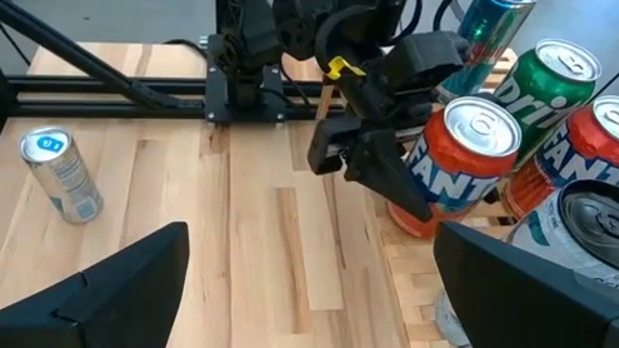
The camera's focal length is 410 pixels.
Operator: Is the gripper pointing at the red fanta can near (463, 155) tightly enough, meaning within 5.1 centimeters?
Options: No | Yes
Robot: No
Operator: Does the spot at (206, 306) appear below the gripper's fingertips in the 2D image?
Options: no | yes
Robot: yes
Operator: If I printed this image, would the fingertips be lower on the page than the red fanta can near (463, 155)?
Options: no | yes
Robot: yes
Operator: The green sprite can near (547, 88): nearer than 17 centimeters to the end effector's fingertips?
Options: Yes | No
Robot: No
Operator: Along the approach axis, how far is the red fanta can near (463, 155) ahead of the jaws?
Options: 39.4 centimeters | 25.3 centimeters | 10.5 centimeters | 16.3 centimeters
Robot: 16.3 centimeters
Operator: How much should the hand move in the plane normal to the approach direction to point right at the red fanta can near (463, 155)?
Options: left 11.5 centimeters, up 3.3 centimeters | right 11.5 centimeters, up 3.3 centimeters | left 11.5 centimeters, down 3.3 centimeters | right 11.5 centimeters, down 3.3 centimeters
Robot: right 11.5 centimeters, down 3.3 centimeters
